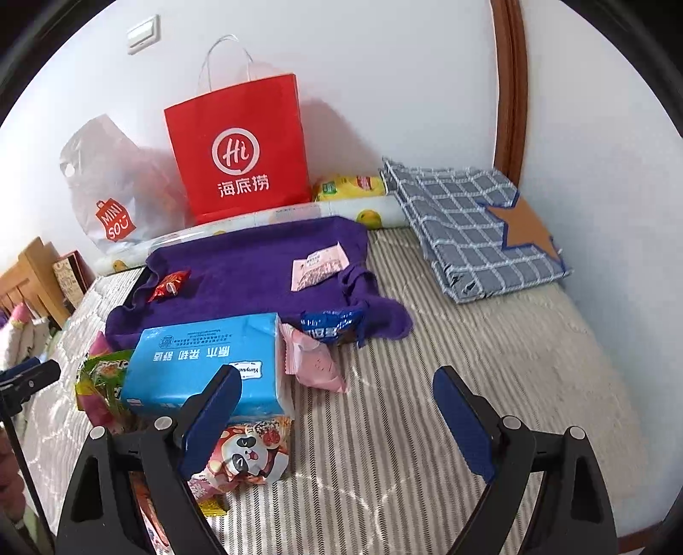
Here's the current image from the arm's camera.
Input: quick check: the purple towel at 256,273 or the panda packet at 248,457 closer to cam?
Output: the panda packet
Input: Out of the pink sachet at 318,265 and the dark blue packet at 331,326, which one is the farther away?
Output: the pink sachet
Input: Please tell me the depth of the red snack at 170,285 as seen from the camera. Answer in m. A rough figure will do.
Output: 0.31 m
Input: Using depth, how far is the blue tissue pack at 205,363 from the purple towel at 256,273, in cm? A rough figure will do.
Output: 19 cm
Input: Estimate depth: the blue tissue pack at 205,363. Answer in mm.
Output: 186 mm
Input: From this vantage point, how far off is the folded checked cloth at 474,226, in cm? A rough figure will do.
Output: 36 cm
